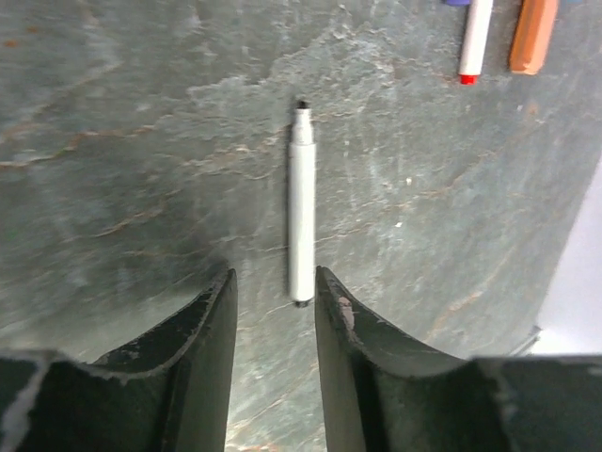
Q1. Tell me how far into the scene the spot at <165, 110> sits, measured from the camera. A rough figure will do.
A1. Roughly 11 cm

Q2. From the viewpoint of this shot, is the spot at <508, 255> under 50 cm away?
A2. Yes

Q3. Quick one: depth of the spot at <585, 64>? A rough figure will do.
A3. Roughly 34 cm

